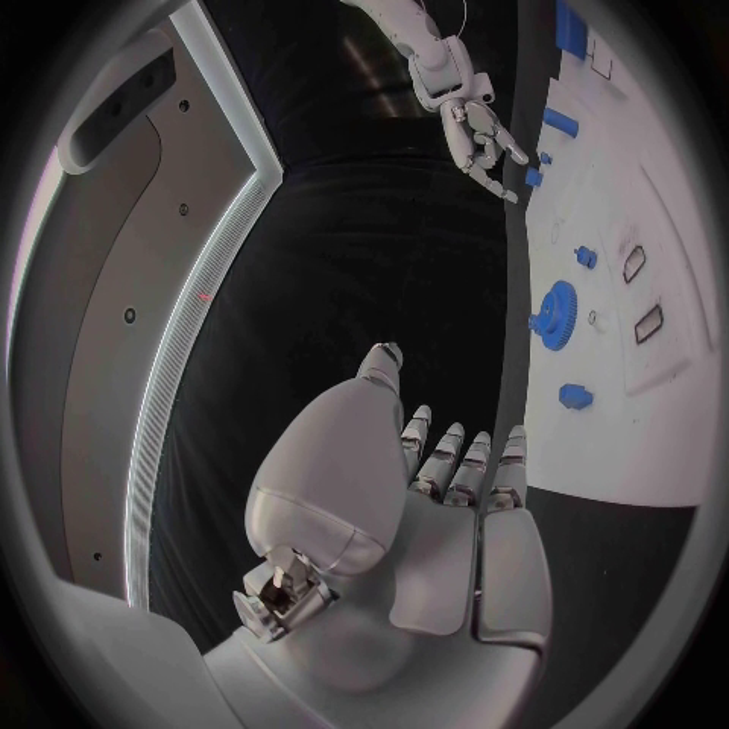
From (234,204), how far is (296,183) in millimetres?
480

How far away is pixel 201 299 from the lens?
105.3 centimetres

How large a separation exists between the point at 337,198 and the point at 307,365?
841 mm

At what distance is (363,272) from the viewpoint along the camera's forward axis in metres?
0.812

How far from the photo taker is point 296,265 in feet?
3.132

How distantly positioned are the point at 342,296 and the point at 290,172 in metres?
1.370

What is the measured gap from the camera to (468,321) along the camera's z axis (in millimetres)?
622

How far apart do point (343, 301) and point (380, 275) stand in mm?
163

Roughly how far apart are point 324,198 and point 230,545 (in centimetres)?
151.4

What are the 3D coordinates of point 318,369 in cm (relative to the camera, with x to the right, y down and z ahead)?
(-17.8, 0.9, 73.6)

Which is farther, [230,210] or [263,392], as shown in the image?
[230,210]

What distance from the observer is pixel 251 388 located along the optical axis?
807 mm

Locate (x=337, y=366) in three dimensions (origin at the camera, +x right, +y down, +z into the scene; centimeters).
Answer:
(-10.4, 0.0, 71.5)

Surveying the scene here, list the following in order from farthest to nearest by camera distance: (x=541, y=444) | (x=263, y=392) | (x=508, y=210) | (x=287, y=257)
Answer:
(x=287, y=257), (x=263, y=392), (x=508, y=210), (x=541, y=444)

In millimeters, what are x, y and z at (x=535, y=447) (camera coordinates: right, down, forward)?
(141, 55, 138)

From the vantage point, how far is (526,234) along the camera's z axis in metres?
0.250

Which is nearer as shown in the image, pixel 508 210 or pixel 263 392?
pixel 508 210

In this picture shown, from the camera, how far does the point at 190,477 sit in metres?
0.762

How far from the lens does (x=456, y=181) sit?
0.878 meters

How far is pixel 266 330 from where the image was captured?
2.877 ft

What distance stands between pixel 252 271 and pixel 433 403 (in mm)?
1118

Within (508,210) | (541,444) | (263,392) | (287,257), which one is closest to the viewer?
(541,444)

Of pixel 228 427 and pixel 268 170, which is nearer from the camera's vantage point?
pixel 228 427
